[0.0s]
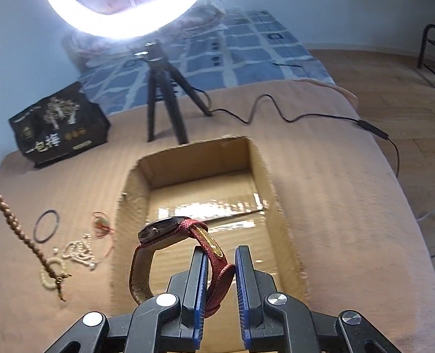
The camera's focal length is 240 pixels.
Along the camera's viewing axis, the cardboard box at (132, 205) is two hundred ninety-nine millimetres out.
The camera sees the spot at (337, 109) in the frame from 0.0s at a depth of four hundred twenty-nine millimetres.
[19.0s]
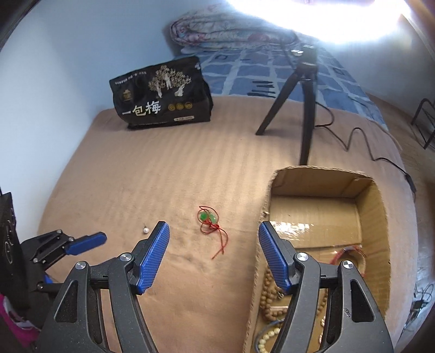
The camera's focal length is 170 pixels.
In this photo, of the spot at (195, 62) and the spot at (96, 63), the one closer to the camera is the spot at (195, 62).
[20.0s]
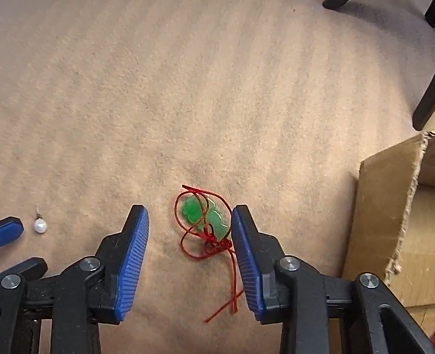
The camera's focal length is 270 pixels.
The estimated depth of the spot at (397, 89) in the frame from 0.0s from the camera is nine hundred ninety-six millimetres.
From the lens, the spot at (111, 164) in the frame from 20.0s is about one hundred fifty-three millimetres away.
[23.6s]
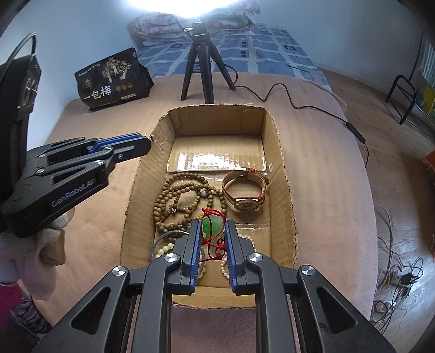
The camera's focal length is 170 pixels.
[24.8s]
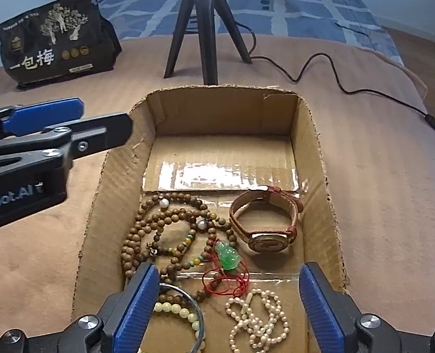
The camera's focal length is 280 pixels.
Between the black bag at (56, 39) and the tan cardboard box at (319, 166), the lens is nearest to the tan cardboard box.
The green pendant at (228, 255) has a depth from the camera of two hundred twenty millimetres.
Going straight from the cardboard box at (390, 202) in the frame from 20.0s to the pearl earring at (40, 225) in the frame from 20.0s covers one hundred eighty-six millimetres.
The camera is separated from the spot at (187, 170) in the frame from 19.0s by two hundred ninety-eight millimetres.
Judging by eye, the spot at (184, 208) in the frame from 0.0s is three hundred twenty-five millimetres from the camera.
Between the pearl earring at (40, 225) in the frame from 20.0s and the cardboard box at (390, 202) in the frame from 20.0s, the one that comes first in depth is the cardboard box.
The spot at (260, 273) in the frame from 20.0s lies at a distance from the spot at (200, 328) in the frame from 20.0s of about eighty millimetres.
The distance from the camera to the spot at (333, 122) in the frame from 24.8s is three hundred twenty-four millimetres.
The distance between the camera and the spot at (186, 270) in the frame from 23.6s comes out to seventy-two millimetres.
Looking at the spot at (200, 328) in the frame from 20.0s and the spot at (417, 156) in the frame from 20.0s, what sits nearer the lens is the spot at (417, 156) in the frame from 20.0s.
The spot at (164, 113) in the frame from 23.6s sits three hundred sixty-two millimetres from the camera.
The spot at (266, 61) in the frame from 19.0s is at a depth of five hundred seventy-four millimetres.
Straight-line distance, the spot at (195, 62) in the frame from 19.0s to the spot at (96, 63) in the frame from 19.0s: four hundred ninety-six millimetres.
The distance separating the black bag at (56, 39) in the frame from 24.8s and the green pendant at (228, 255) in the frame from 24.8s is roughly four hundred fifty-seven millimetres.
